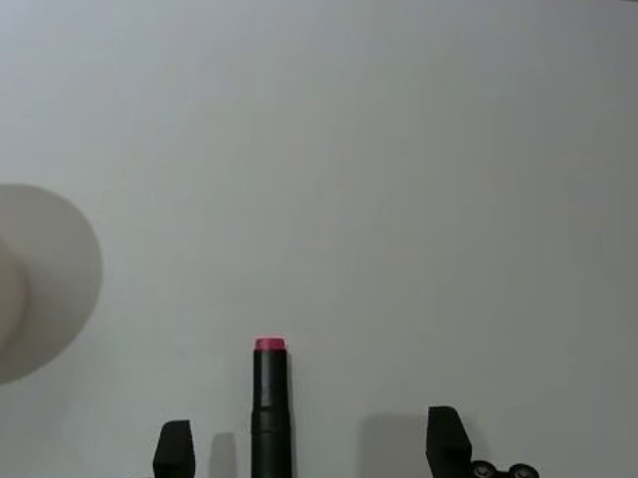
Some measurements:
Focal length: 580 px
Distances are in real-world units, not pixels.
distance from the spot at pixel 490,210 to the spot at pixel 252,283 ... 134 mm.
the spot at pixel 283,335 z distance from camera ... 273 mm.
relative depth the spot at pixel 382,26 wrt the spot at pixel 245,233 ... 68 mm.
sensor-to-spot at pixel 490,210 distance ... 314 mm.
